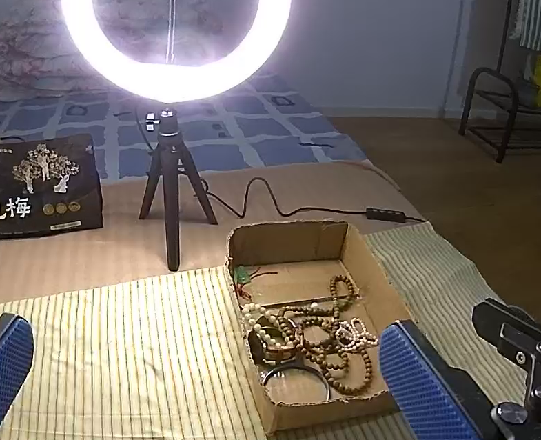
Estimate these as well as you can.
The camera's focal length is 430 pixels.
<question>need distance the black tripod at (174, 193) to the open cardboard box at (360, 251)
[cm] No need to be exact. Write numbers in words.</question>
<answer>twenty-five centimetres</answer>
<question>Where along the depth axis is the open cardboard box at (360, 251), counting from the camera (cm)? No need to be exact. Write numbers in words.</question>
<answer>fifty-three centimetres</answer>
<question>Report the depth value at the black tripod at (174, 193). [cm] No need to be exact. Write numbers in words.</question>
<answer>fifty-four centimetres</answer>
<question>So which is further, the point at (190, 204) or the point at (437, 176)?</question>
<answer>the point at (437, 176)</answer>
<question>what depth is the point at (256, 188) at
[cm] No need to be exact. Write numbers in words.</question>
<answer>seventy-four centimetres</answer>
